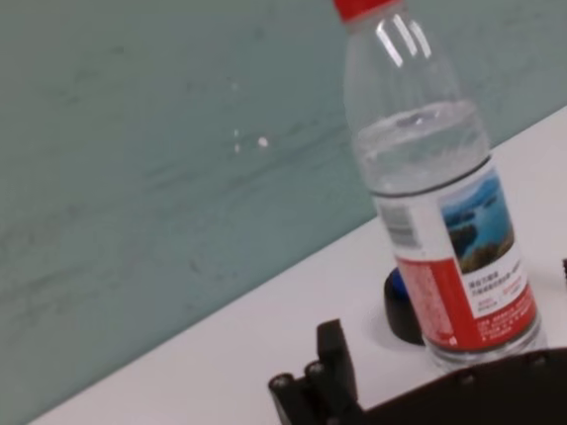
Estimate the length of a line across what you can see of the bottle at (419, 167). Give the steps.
True size ≈ 6.1 cm
Edge pixels: (366, 186), (488, 144)
Size in the image = sqrt((488 - 366)^2 + (186 - 144)^2) = 129 px
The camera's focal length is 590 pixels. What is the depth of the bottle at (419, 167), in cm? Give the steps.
Distance = focal length * true size / size in the image = 590 * 6.1 / 129 = 27.9 cm
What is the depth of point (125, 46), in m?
0.491
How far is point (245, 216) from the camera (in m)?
0.560
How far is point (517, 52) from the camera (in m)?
0.706
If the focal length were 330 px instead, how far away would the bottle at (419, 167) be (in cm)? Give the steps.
Distance = focal length * true size / size in the image = 330 * 6.1 / 129 = 15.6 cm
